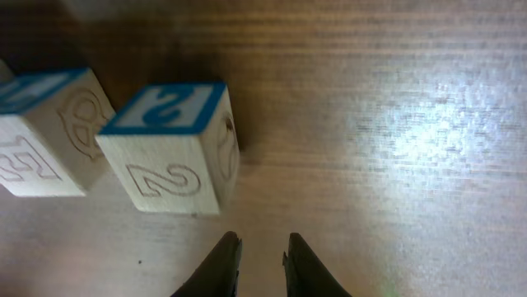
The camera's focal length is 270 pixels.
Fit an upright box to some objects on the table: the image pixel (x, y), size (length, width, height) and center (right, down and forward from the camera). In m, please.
- wooden alphabet block: [174, 148], [0.029, 0.028, 0.032], [-0.025, -0.002, 0.083] m

